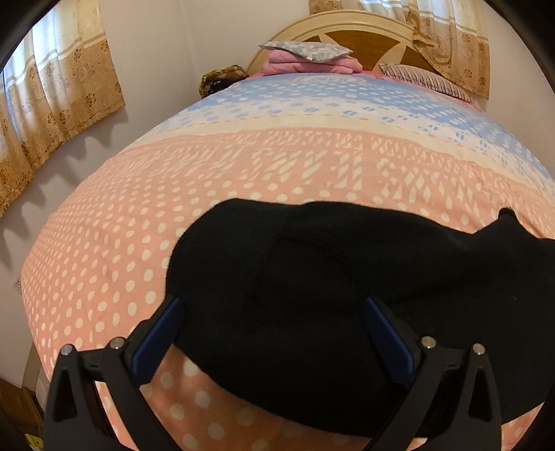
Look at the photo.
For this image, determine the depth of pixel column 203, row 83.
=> Approx. 122.1 centimeters
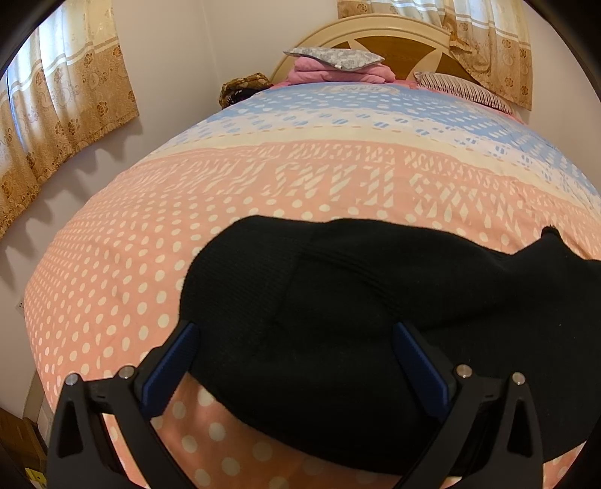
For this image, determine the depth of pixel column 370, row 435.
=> Approx. 7.3 centimeters
